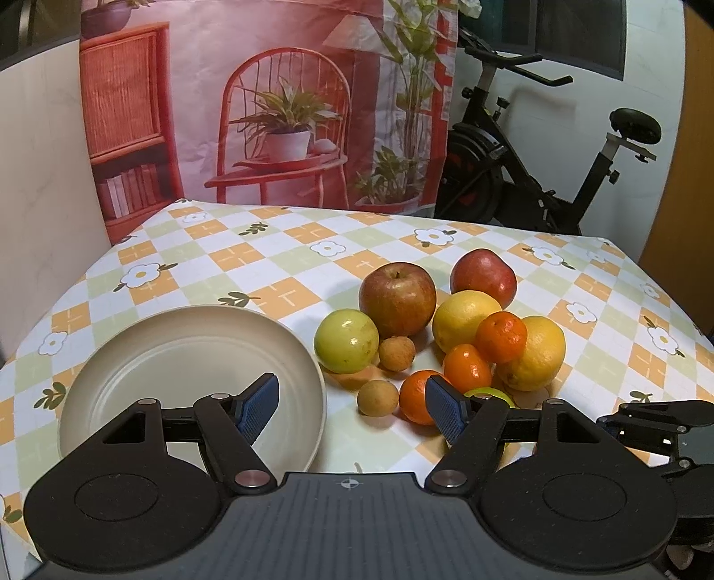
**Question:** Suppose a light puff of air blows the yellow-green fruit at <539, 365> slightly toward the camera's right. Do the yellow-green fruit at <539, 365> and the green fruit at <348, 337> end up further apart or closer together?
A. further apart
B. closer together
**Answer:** A

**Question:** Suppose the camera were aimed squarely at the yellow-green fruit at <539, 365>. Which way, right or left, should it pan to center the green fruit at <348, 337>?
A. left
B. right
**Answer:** A

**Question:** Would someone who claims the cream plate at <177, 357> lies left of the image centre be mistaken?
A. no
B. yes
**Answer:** A

